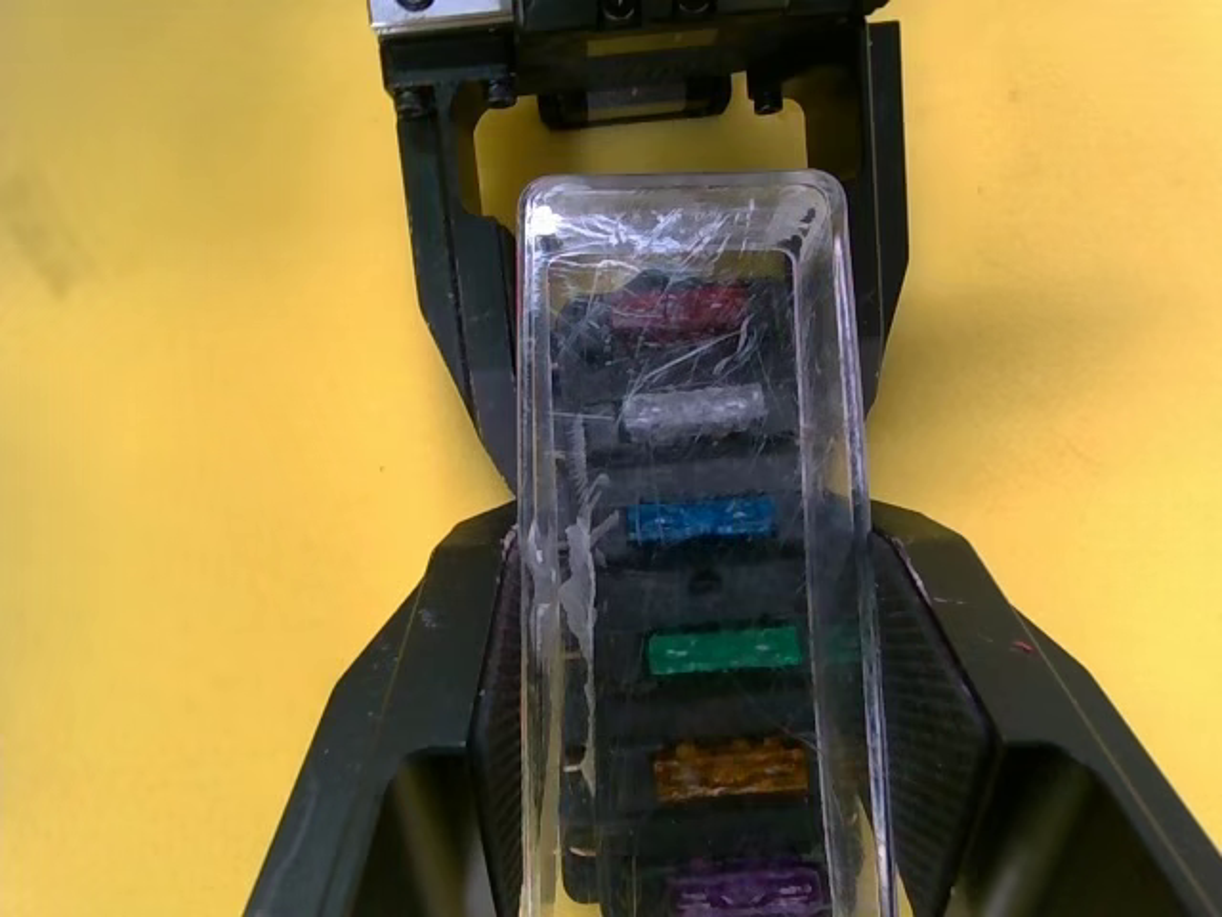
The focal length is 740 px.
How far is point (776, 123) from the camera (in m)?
0.148
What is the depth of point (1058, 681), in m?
0.063
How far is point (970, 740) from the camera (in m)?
0.061
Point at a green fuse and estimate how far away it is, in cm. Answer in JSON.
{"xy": [757, 648], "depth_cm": 8.9}
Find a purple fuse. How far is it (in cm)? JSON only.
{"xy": [745, 887], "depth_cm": 8.9}
